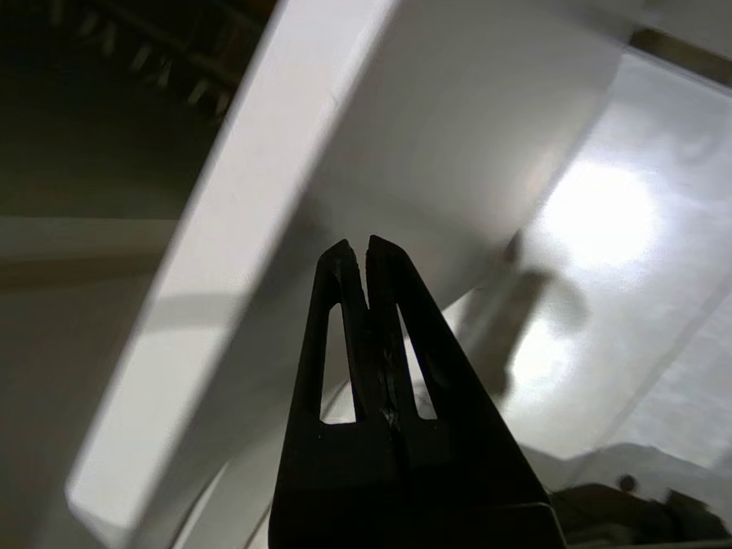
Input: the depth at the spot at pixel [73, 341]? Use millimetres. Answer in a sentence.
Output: The distance between the lens and the spot at pixel [73, 341] is 237 mm.
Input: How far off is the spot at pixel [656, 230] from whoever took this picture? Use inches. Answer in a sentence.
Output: The depth of the spot at pixel [656, 230] is 31.4 in.
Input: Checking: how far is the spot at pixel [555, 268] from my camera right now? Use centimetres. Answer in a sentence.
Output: The camera is separated from the spot at pixel [555, 268] by 84.9 cm.
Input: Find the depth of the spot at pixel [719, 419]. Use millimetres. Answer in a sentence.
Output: Seen from the camera, the spot at pixel [719, 419] lies at a depth of 776 mm.
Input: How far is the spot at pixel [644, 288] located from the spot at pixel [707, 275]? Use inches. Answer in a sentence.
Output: Taking depth into account, the spot at pixel [644, 288] and the spot at pixel [707, 275] are 3.2 in apart.
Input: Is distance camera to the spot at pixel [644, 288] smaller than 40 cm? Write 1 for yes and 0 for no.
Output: 0
